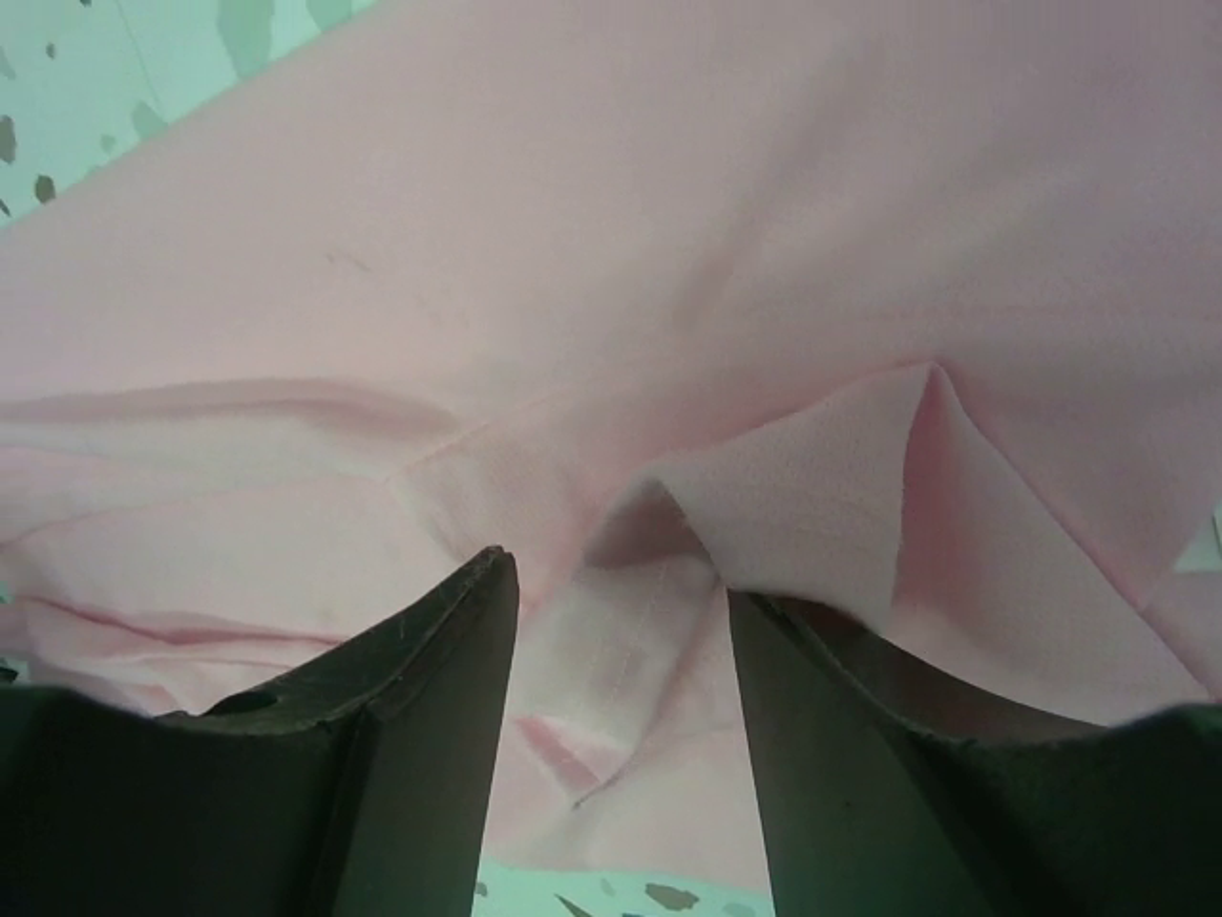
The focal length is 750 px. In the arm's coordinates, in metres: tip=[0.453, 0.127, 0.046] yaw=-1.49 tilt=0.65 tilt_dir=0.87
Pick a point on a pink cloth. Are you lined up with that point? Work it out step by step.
Pink cloth: at (673, 300)
Going straight down, the gripper lands at: (656, 524)
Gap right in the picture ≈ -0.003 m
Gap up in the picture ≈ 0.045 m
Picture right, in the arm's axes = (cos(yaw), sin(yaw)) = (cos(-1.49), sin(-1.49)) = (0.081, -0.997)
Picture up, in the arm's axes = (-sin(yaw), cos(yaw)) = (0.997, 0.081)
Move = gap right * picture right + gap up * picture up = -0.003 * (0.081, -0.997) + 0.045 * (0.997, 0.081) = (0.045, 0.007) m
Goal = tip + move = (0.453, 0.127) + (0.045, 0.007) = (0.498, 0.134) m
Length of the move = sqrt(0.045^2 + 0.007^2) = 0.046 m
Lined up (within 0.02 m)? 0.046 >= 0.02, so no
